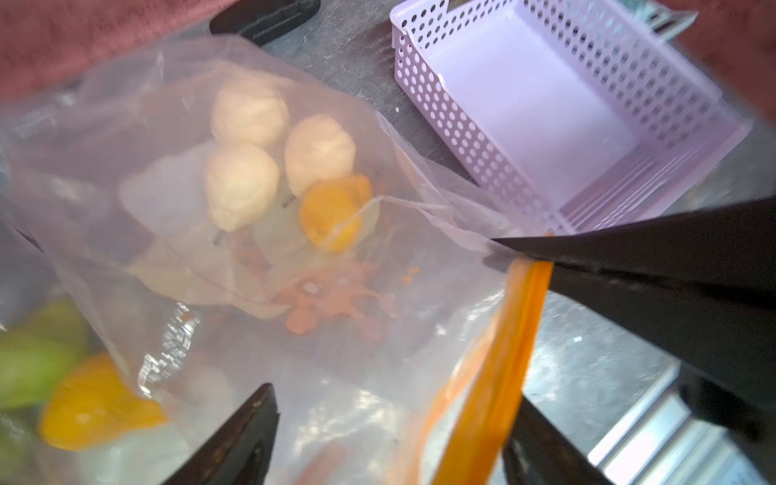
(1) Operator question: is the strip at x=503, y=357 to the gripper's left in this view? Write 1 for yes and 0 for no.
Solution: 0
